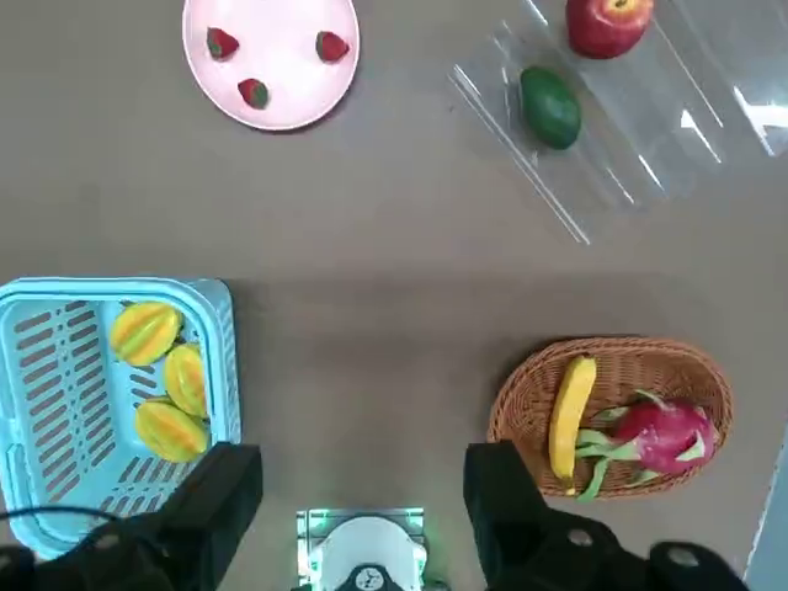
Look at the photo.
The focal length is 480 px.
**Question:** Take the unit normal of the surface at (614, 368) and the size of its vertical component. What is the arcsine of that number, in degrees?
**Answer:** 84 degrees

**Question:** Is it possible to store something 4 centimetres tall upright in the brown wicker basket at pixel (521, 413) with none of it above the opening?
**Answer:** yes

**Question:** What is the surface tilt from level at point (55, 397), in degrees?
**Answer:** 85 degrees

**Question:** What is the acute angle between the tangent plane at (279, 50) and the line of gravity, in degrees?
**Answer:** 89 degrees

